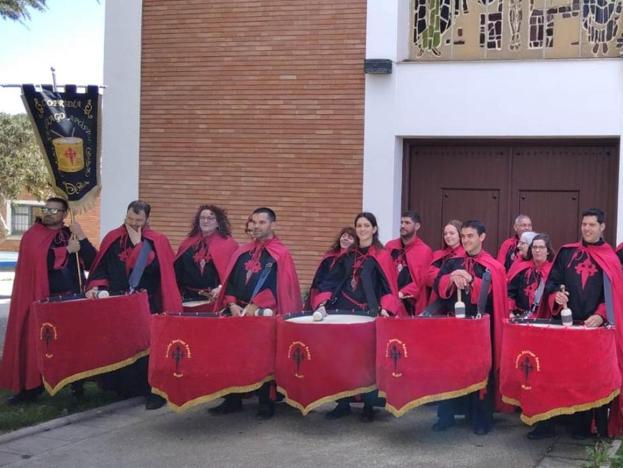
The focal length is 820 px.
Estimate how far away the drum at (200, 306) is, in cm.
827.0
